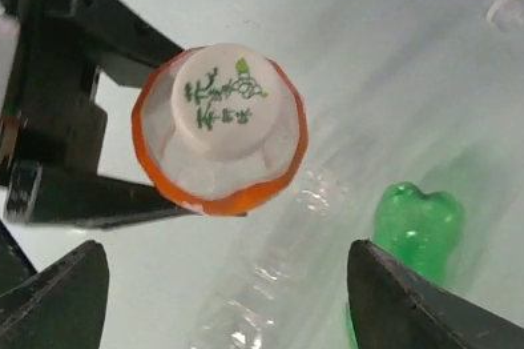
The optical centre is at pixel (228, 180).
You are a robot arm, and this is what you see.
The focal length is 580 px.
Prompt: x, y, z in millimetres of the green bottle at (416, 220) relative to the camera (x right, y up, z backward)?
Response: 130, -27, -394

